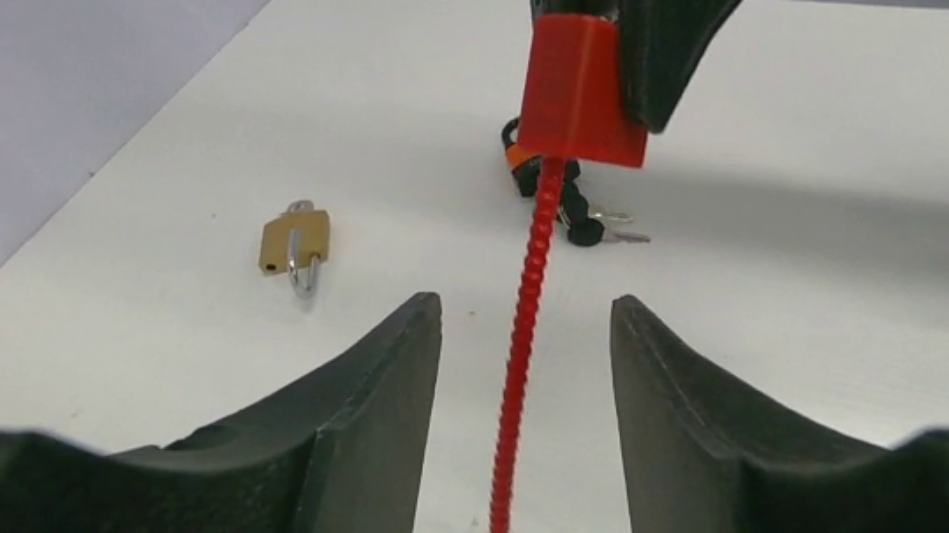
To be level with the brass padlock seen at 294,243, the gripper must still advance 19.3 cm.
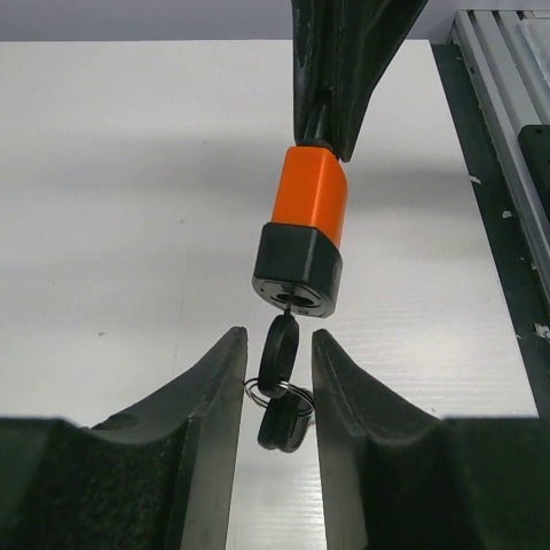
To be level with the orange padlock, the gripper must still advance 0.7 cm.
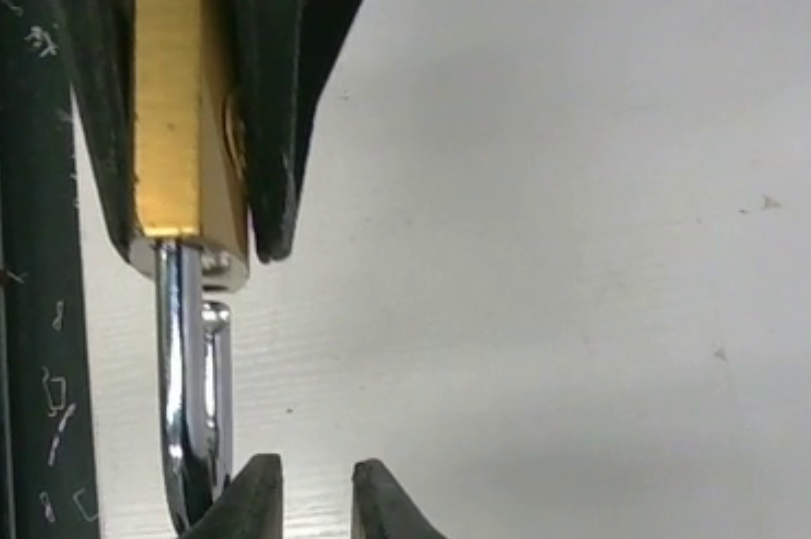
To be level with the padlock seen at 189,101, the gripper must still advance 1.8 cm.
